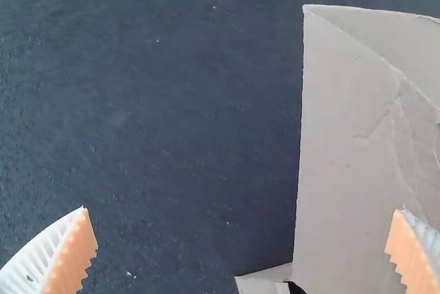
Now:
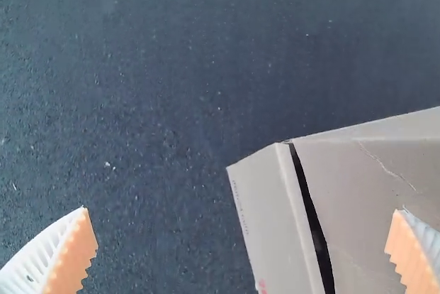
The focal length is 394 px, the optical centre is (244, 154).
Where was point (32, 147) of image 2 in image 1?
hidden
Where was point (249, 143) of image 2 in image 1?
[255, 254]
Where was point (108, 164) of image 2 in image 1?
[131, 275]
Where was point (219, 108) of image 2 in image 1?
[228, 222]
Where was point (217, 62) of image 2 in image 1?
[224, 180]
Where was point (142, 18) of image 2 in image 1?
[153, 137]
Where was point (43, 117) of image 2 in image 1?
hidden
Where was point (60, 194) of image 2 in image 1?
out of view
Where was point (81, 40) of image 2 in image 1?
[97, 158]
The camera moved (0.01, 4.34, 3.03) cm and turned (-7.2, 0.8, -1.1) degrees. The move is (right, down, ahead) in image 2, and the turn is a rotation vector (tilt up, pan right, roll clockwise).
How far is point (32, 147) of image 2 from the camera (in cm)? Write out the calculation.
Match in image 1: hidden, so can't triangulate
Estimated depth ~ 20.8 cm
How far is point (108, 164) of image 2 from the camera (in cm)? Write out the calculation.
Match in image 1: (131, 275)
Lens distortion: too large to triangulate
Estimated depth ~ 22.1 cm
